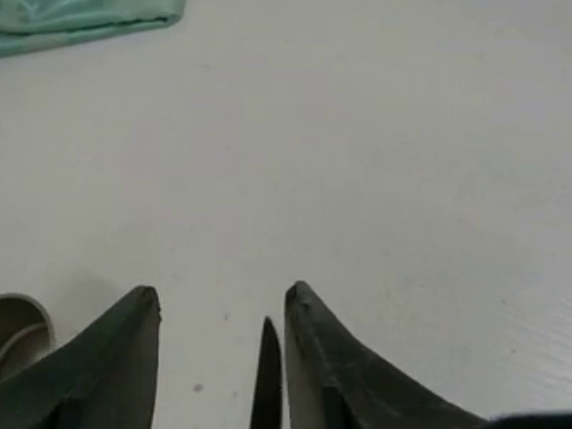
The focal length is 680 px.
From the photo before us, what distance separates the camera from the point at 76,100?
0.557m

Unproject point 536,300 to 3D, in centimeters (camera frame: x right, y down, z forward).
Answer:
(13.5, 4.7, 37.7)

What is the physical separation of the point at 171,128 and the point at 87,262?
0.118m

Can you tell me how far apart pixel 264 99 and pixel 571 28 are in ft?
0.686

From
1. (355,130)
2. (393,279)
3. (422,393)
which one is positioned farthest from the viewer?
(355,130)

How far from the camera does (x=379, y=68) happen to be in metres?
0.480

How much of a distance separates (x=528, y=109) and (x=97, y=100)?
0.328 metres

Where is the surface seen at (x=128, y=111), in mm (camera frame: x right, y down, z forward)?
(-125, -82, 534)

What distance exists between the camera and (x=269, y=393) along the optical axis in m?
0.396

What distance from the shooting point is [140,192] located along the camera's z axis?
49.3 centimetres

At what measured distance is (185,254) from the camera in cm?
45.8

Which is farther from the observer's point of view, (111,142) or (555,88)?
(111,142)

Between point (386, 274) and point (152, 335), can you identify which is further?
point (386, 274)

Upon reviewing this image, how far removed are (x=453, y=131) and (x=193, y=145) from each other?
184 millimetres

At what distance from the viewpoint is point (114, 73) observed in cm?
55.8

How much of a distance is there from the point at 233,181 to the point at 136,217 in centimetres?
7.5

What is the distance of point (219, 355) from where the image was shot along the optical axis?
0.417m

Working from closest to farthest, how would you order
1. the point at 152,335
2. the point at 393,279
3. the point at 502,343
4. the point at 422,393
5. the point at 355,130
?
1. the point at 422,393
2. the point at 152,335
3. the point at 502,343
4. the point at 393,279
5. the point at 355,130

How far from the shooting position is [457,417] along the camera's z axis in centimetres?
7.7

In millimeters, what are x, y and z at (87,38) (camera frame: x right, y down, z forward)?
(-175, -154, 587)

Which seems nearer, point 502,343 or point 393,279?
point 502,343

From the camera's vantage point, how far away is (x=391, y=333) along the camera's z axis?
0.393 m
